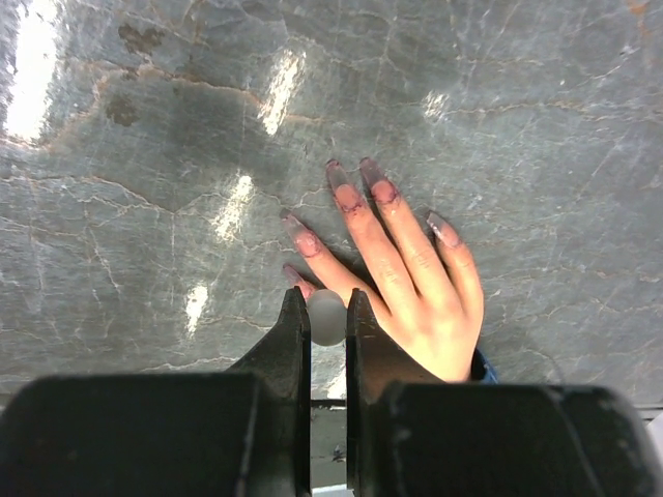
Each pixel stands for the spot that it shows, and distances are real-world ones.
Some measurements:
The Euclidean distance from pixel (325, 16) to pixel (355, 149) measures 6 cm.
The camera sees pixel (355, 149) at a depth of 19 cm.
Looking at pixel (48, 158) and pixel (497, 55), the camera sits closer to pixel (48, 158).
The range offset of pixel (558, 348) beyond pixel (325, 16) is 24 cm.
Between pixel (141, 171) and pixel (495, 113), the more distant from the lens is pixel (495, 113).
